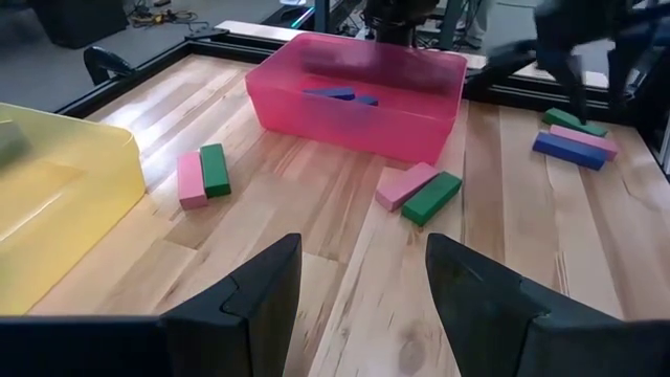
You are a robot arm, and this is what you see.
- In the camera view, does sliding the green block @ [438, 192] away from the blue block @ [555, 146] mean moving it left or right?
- left
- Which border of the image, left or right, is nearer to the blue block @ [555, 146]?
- right
